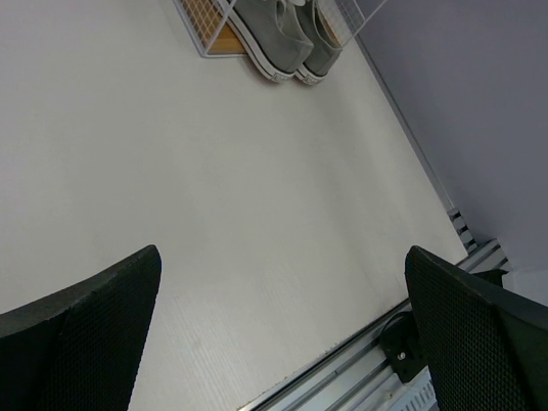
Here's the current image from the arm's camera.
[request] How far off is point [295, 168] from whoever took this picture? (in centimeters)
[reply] Point [295, 168] sits about 56.5 centimeters away.
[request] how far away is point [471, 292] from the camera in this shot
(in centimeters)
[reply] That's 9.7 centimeters.
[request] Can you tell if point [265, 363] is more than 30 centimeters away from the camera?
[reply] yes
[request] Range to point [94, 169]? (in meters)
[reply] Depth: 0.414 meters.
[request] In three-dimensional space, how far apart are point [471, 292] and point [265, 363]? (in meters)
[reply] approx 0.368 meters
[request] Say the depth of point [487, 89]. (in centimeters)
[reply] Roughly 71.5 centimeters from the viewpoint.
